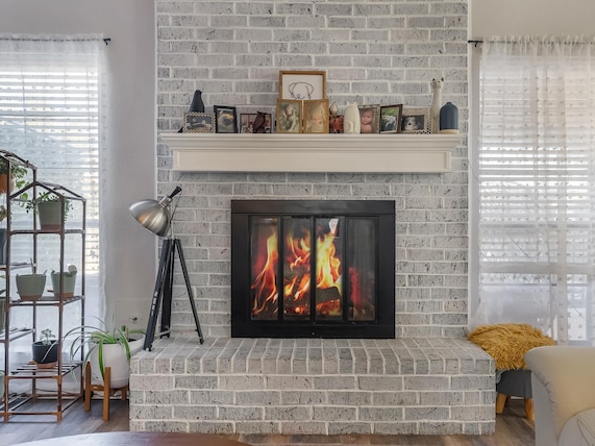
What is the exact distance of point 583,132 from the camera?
2.84m

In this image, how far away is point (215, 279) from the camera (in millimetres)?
2829

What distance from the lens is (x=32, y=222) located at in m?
3.00

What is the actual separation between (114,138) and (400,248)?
191cm

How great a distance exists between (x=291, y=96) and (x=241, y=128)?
0.35 m

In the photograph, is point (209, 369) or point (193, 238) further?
point (193, 238)

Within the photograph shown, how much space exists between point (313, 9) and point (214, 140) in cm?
99

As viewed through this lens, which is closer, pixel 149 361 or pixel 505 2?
pixel 149 361

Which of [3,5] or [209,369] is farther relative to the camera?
[3,5]

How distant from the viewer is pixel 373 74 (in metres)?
2.78

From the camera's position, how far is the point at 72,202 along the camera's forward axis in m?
3.01

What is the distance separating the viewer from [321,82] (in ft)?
9.04

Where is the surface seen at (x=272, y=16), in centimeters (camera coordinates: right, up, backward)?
(-15, 123, -279)

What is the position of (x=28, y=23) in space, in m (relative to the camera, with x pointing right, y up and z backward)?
(-1.69, 1.25, -3.00)

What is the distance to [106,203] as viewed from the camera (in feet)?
9.79

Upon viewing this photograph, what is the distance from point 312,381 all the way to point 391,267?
0.83 meters

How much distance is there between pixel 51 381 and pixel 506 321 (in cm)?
287

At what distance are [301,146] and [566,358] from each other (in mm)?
1658

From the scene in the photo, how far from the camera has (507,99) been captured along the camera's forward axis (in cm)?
287

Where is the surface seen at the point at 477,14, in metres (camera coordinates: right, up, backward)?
(1.14, 1.32, -2.92)

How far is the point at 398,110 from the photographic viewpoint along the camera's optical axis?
2.67 m
